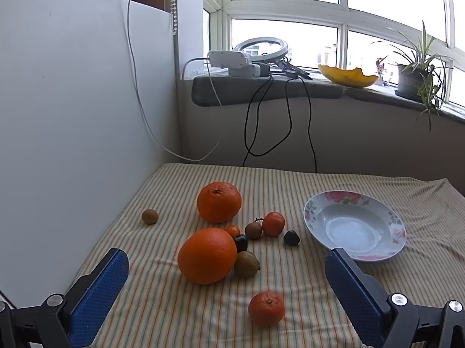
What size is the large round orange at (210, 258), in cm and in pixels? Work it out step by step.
True size ≈ 6.1 cm
Edge pixels: (189, 237), (226, 274)
Size in pixels = √((226 - 189)² + (274 - 237)²) = 52 px
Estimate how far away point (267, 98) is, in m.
0.594
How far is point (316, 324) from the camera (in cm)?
21.3
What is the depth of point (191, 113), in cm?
65.1
